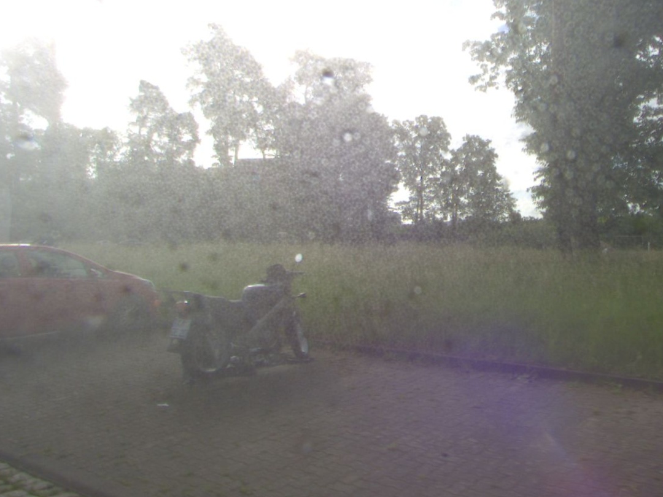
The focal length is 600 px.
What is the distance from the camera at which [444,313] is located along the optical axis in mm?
7990

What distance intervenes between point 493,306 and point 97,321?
601 centimetres

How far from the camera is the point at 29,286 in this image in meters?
8.96

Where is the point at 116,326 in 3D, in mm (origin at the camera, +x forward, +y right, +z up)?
(9977, -3349, -1175)

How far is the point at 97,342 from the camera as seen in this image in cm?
972

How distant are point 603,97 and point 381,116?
36.7 m

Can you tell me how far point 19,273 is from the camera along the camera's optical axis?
894cm

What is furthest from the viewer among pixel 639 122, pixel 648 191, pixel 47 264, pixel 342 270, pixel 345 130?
pixel 345 130

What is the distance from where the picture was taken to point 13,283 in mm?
8806

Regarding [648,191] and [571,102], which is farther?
[648,191]

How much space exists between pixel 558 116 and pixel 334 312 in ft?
46.9

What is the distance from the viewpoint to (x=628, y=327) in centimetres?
688

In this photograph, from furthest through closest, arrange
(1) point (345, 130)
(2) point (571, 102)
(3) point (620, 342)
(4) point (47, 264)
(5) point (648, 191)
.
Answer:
(1) point (345, 130) > (5) point (648, 191) > (2) point (571, 102) > (4) point (47, 264) > (3) point (620, 342)

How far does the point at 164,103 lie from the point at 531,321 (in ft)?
264

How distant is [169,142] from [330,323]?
7368cm

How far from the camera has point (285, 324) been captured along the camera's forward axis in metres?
7.40

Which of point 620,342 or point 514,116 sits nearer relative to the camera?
point 620,342

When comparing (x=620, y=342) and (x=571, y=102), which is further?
(x=571, y=102)

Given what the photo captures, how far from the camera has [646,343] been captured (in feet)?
21.3

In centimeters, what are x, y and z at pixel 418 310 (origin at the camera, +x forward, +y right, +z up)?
(846, 125, -84)

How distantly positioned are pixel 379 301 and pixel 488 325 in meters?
1.75

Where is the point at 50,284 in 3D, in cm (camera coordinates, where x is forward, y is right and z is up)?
(917, -400, -48)

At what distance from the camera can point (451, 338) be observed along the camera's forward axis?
7.71 metres
